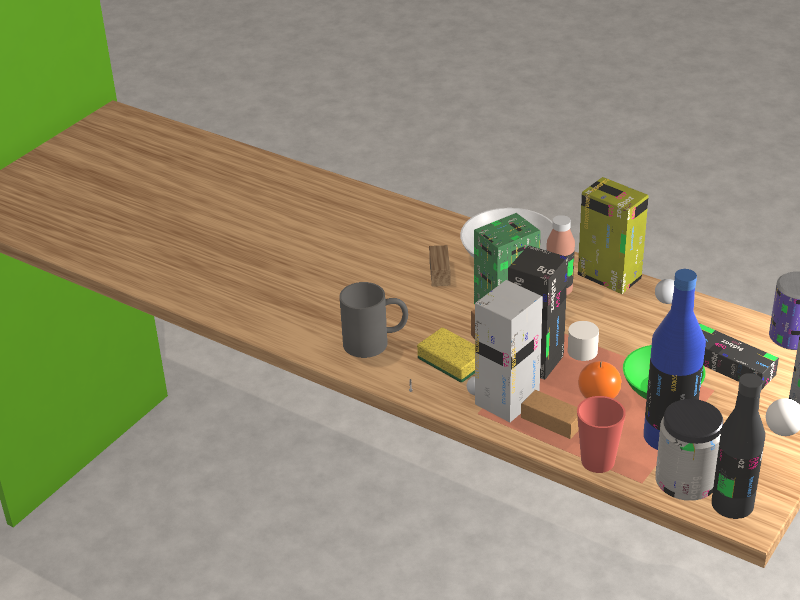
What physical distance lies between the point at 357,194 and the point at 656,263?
147.2cm

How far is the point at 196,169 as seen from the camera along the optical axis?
9.294 feet

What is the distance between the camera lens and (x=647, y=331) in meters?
2.372

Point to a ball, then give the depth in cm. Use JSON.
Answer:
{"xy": [783, 417], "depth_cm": 212.3}

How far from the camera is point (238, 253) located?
2.594 metres

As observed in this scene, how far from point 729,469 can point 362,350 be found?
0.647m

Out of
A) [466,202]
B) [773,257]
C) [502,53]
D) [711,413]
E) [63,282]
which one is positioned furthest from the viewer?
[502,53]

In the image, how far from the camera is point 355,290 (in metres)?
2.344

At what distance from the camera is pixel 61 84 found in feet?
9.603

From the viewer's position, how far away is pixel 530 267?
2188 mm

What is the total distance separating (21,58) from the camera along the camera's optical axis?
9.221 feet

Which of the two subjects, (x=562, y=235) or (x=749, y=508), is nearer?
(x=749, y=508)

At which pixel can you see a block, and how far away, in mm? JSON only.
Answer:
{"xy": [439, 265], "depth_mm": 2483}

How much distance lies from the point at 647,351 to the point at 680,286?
30.9 centimetres

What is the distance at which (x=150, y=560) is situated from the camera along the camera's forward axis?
314.3cm

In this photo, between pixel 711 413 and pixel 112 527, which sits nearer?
pixel 711 413

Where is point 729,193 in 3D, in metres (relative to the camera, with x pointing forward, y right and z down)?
(4.247, 0.980, -0.317)

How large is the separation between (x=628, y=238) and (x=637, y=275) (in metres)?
0.106

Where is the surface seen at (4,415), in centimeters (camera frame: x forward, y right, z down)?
(309.4, -85.7, 25.0)
